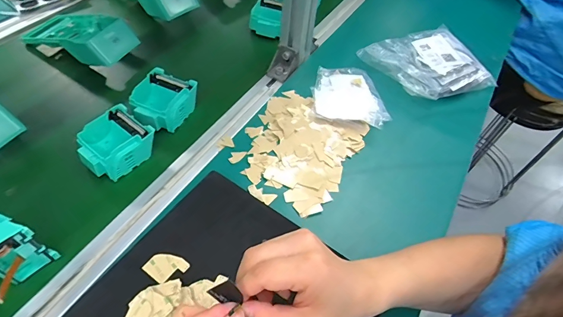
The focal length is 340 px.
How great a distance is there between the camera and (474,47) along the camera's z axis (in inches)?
34.87

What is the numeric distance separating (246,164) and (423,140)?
0.258 meters

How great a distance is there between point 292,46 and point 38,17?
1.523 ft

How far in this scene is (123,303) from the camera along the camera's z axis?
1.111ft

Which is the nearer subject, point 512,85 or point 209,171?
point 209,171

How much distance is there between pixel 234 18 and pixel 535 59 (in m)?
0.693

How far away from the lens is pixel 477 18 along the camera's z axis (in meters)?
0.800

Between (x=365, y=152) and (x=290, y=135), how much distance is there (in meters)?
0.110

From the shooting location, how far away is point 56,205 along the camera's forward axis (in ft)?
1.359

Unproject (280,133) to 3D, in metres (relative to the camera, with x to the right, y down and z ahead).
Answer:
(-0.001, -0.035, 0.488)

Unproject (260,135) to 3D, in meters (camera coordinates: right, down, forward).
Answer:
(-0.030, -0.034, 0.490)

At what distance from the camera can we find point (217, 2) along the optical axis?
72.8 centimetres

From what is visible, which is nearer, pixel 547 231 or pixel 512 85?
pixel 547 231

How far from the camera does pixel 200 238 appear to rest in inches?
15.17

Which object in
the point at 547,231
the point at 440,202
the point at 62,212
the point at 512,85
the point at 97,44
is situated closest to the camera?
the point at 547,231

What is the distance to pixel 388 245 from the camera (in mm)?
417

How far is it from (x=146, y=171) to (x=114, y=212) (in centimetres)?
6.5

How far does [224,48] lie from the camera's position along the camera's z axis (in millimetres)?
612

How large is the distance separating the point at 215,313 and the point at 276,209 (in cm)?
18.7

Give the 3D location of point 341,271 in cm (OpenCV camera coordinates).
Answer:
(4.4, 8.3, 25.5)

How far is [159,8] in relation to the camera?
0.604 metres

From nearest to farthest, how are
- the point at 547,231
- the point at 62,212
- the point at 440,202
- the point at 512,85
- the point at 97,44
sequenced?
the point at 547,231, the point at 62,212, the point at 440,202, the point at 97,44, the point at 512,85

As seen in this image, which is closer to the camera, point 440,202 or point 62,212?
point 62,212
